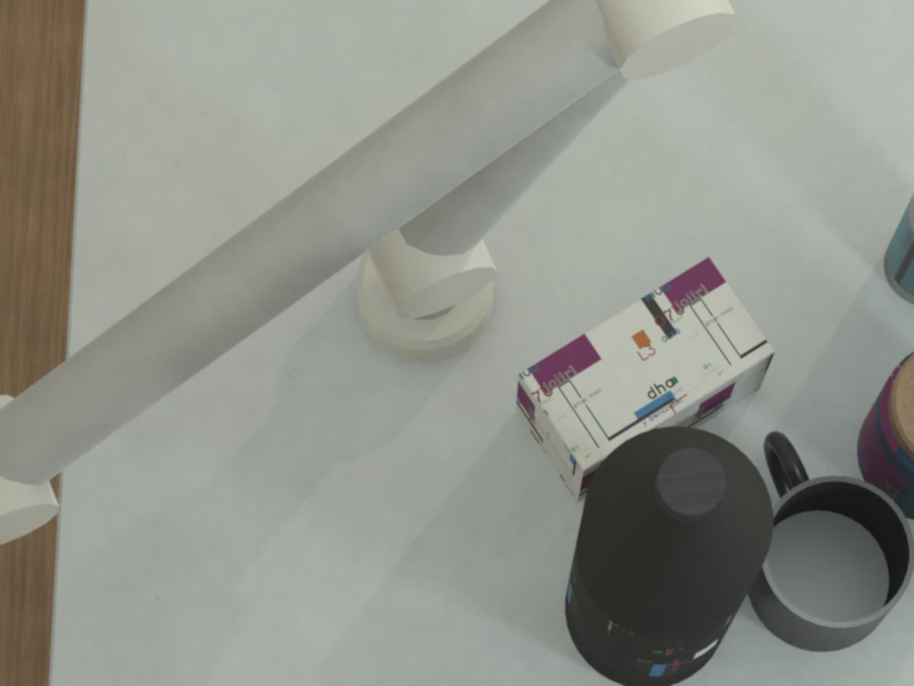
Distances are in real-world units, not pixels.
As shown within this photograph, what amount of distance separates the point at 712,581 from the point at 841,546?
27.0 cm

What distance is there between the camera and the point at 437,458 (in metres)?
1.56

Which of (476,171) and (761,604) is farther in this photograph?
(761,604)

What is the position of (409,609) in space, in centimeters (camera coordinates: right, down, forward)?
(-2.6, 14.4, 154.3)

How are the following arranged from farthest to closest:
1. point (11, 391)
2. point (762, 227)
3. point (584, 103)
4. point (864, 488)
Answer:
1. point (11, 391)
2. point (762, 227)
3. point (864, 488)
4. point (584, 103)

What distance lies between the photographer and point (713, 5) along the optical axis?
124.4cm

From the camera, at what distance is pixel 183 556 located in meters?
1.55

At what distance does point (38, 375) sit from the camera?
2.37 metres

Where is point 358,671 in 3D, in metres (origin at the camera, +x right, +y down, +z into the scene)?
(-0.053, 0.176, 1.534)

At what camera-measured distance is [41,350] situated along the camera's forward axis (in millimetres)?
2376

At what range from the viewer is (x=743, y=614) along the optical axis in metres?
1.54

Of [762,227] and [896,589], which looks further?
[762,227]

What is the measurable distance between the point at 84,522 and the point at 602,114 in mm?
370

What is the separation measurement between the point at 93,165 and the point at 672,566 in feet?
1.60

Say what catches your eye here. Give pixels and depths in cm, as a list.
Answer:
- box (643,373): 149.7 cm

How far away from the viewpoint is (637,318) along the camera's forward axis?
1505 millimetres

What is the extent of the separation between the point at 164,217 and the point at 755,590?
39.0cm

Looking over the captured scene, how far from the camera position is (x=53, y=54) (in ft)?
8.02
